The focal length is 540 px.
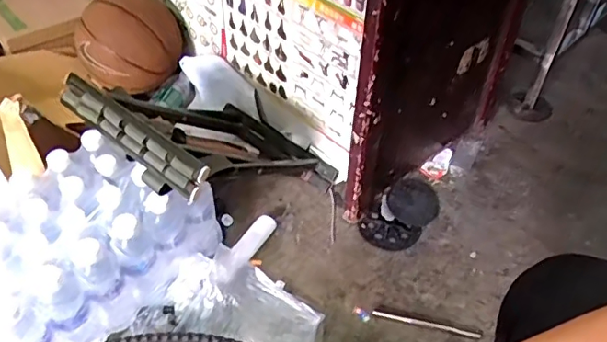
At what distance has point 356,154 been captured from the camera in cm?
92.1

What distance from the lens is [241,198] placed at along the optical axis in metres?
1.08

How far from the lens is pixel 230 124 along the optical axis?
3.770 feet

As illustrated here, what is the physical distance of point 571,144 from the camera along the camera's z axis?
49.70 inches

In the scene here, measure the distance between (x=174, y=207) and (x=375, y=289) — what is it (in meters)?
0.38

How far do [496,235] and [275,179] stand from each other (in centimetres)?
44.5

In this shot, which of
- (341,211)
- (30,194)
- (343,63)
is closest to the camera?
(30,194)

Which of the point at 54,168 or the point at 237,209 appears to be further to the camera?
the point at 237,209

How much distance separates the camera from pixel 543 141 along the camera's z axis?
1255mm

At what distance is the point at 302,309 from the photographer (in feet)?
2.95

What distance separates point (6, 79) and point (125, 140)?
1.933 ft

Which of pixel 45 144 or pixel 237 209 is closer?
pixel 45 144

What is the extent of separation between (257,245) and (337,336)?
22.4 centimetres

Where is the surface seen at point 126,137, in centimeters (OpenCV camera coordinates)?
(-26.2, -5.0, 80.5)

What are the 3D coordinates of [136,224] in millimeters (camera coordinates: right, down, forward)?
(-243, 78, 789)

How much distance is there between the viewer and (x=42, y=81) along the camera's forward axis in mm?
1215

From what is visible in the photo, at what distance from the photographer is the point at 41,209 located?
807mm

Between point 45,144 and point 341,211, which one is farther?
point 341,211

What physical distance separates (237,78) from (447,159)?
48.9cm

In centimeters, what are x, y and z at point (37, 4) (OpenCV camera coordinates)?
(-65.8, -41.3, 134.2)

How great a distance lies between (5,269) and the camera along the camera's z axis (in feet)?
2.54

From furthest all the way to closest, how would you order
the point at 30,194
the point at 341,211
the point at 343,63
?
1. the point at 341,211
2. the point at 343,63
3. the point at 30,194

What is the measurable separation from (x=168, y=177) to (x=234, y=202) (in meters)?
0.33
